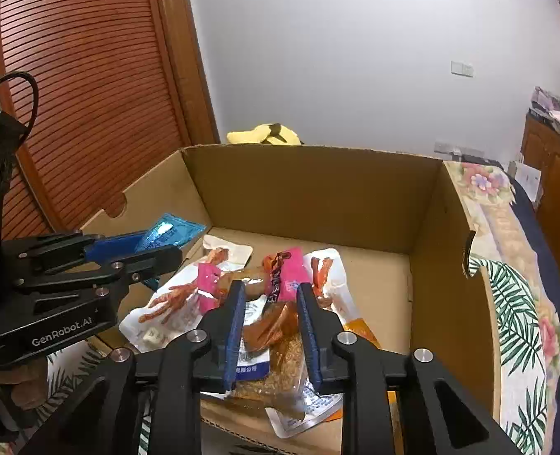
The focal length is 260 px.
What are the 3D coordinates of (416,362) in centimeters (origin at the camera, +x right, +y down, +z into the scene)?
(4.3, 4.3, 6.4)

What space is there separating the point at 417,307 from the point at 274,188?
19.9 cm

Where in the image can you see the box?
(318, 197)

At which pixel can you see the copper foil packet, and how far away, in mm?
[269, 329], 183 mm

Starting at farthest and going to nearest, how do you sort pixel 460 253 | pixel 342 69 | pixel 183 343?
pixel 342 69 → pixel 460 253 → pixel 183 343

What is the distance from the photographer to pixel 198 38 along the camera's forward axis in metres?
1.592

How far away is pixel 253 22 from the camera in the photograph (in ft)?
4.636

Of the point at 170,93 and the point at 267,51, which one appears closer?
the point at 170,93

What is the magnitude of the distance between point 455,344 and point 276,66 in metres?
1.959

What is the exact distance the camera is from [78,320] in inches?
3.06

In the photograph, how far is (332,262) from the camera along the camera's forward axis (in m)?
0.260

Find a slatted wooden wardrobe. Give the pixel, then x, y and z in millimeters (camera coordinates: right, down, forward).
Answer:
(82, 85), at (-633, -460, 541)

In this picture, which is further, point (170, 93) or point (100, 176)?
point (170, 93)

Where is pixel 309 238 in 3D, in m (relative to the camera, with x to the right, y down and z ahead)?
(0.037, 0.014, 0.316)

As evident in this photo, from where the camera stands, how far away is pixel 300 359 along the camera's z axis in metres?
0.168

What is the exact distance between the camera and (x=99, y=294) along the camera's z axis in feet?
0.302

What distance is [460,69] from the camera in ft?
3.731

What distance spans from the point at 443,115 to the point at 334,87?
0.822 m

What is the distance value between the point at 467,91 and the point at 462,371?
1928mm

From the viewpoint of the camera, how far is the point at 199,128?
72.84 inches
